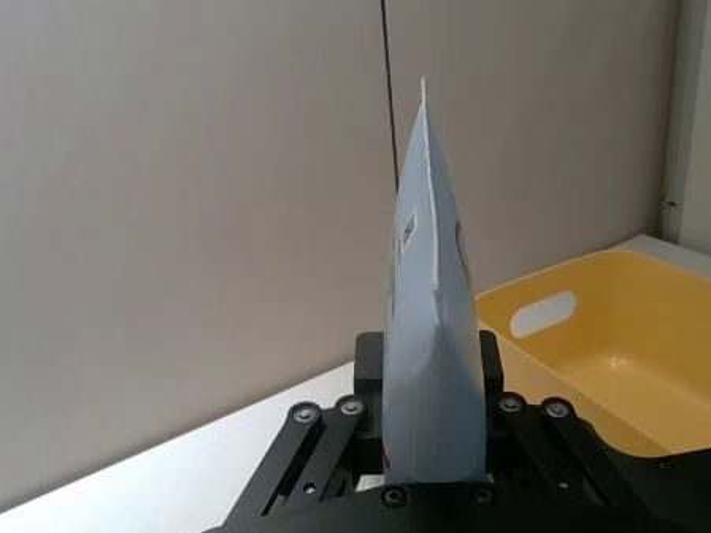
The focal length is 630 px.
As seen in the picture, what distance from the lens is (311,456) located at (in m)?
0.153

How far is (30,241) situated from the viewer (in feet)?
1.489

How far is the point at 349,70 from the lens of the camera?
54.9 centimetres

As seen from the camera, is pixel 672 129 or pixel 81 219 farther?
pixel 672 129

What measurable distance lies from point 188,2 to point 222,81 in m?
0.060

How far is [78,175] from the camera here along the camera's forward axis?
455 mm

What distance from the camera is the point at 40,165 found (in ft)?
1.441

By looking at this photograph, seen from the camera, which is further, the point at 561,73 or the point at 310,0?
the point at 561,73

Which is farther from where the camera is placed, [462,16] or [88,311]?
[462,16]

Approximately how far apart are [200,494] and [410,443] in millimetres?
442

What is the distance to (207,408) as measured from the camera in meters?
0.603

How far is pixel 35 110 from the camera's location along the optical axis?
1.397 ft

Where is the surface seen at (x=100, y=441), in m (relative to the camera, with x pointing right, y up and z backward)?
(-0.217, -0.150, -0.547)

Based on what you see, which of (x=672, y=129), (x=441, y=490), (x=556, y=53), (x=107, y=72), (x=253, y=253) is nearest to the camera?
(x=441, y=490)

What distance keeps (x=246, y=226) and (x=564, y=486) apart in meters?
0.444

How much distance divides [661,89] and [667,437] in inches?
20.17

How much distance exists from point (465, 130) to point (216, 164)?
0.272 m

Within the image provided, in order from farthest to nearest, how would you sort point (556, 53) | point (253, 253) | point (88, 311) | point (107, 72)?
point (556, 53), point (253, 253), point (88, 311), point (107, 72)

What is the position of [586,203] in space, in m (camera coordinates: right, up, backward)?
(0.313, 0.085, -0.827)

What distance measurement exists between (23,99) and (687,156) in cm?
78.7

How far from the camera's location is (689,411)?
55.9 cm

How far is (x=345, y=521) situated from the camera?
0.126m

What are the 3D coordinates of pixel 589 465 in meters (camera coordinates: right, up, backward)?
(0.055, -0.047, -0.141)
